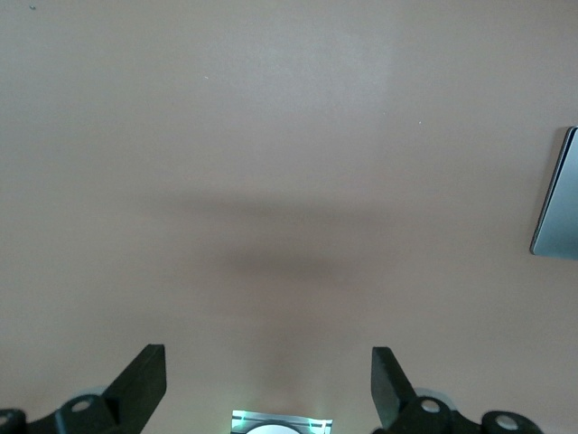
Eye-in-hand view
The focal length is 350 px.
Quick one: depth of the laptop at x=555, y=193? about 21.7 in
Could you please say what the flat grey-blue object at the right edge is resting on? The plain beige surface
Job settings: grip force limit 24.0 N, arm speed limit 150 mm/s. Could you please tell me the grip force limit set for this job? The grip force limit is 24.0 N.
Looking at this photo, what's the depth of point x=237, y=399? about 26.1 in
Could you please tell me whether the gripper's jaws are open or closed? Open
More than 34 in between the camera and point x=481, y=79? no
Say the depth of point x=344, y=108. about 20.8 in
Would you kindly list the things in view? Two black gripper fingers, a flat grey-blue object, a pale piece with a white rounded part at the bottom edge, and a plain beige surface
